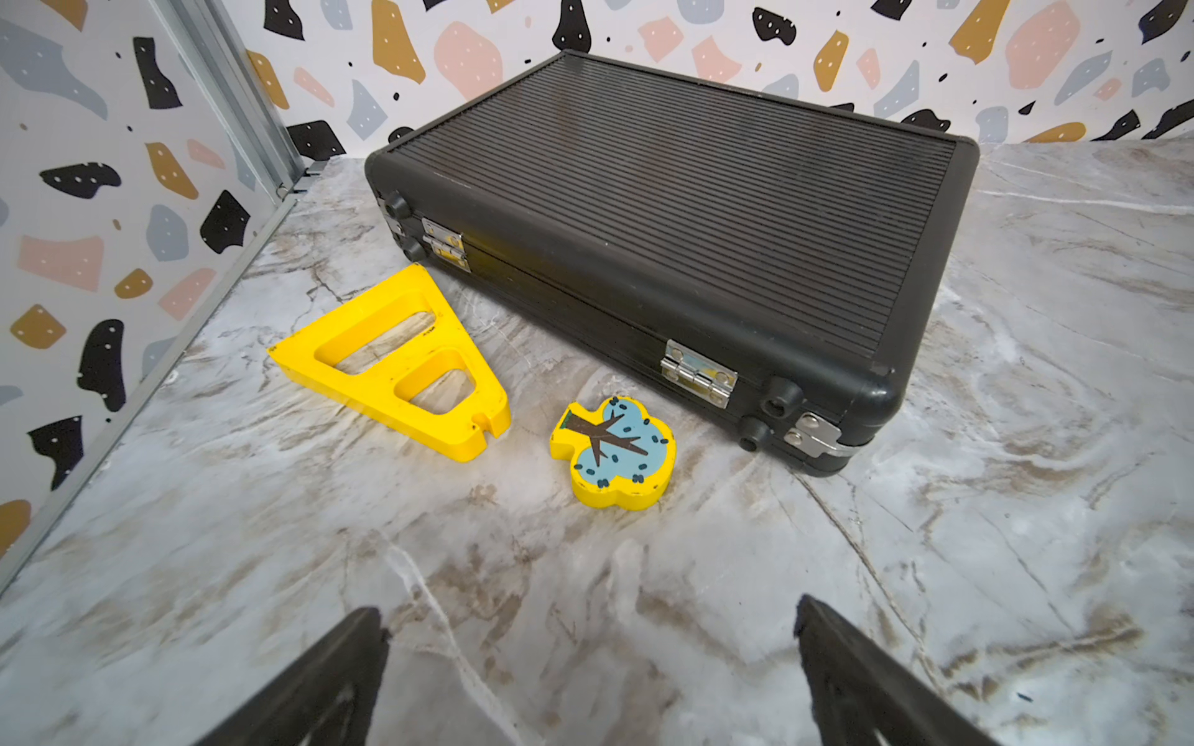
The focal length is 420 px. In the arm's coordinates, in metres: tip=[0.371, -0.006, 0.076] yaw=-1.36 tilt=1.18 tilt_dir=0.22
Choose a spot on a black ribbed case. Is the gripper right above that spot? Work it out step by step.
Black ribbed case: at (679, 212)
Where the gripper would land: (592, 678)
Error right in the image: about 0.045 m
Error up in the image: about 0.176 m
Image right, in the arm's axes = (cos(yaw), sin(yaw)) = (cos(-1.36), sin(-1.36)) = (0.209, -0.978)
Image up, in the arm's axes = (-sin(yaw), cos(yaw)) = (0.978, 0.209)
Move = error right * image right + error up * image up = 0.045 * (0.209, -0.978) + 0.176 * (0.978, 0.209) = (0.182, -0.007) m
Goal = tip + move = (0.371, -0.006) + (0.182, -0.007) = (0.553, -0.013) m
Length of the move = sqrt(0.182^2 + (-0.007)^2) = 0.182 m
Lined up (within 0.02 m)? 0.182 >= 0.02, so no
